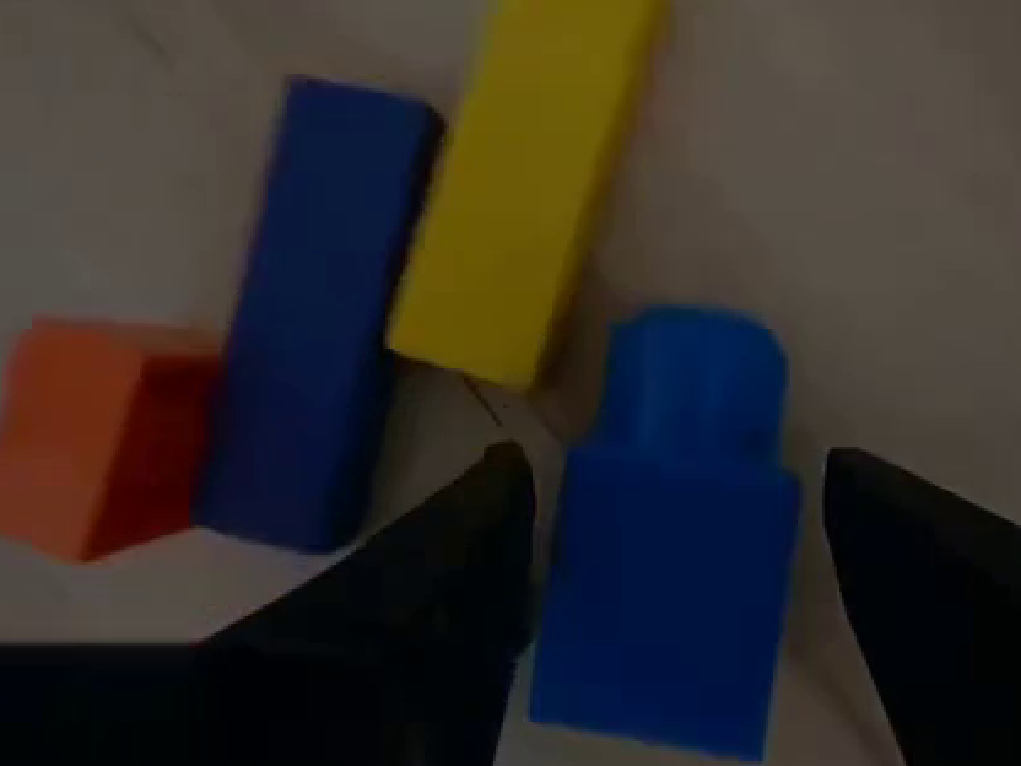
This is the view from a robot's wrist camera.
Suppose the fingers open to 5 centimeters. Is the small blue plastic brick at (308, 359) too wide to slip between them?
No
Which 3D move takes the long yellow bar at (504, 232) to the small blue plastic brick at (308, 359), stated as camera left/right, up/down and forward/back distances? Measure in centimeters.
3.2 to the left, then 2.0 down, then 0.3 forward
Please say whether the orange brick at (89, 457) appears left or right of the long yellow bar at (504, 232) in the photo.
left
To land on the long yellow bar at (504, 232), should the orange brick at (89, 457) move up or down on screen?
up
